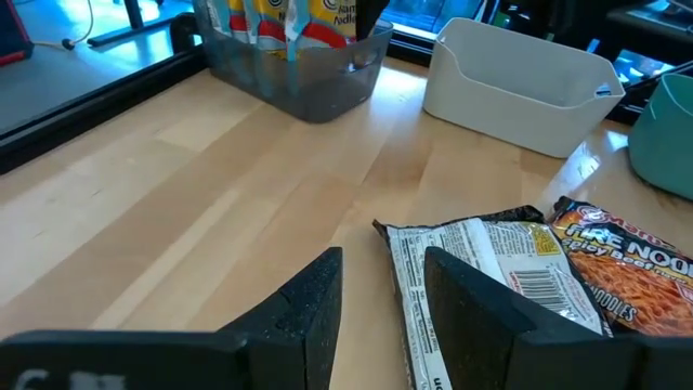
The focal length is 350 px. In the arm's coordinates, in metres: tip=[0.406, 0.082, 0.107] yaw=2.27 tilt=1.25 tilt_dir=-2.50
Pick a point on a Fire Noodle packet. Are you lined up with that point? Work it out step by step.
Fire Noodle packet: at (636, 270)
Where the gripper would land if lowered straight down: below the picture
Offset right in the picture ≈ 0.201 m
Offset up in the picture ≈ 0.082 m
Picture right, in the arm's axes = (cos(yaw), sin(yaw)) = (cos(2.27), sin(2.27)) = (-0.644, 0.765)
Picture up, in the arm's axes = (-sin(yaw), cos(yaw)) = (-0.765, -0.644)
Move = offset right * picture right + offset up * picture up = 0.201 * (-0.644, 0.765) + 0.082 * (-0.765, -0.644) = (-0.192, 0.101) m
Goal = tip + move = (0.406, 0.082) + (-0.192, 0.101) = (0.214, 0.183) m
Distance to move = sqrt((-0.192)^2 + 0.101^2) = 0.217 m
Lined up (within 0.02 m)? 0.217 >= 0.02, so no
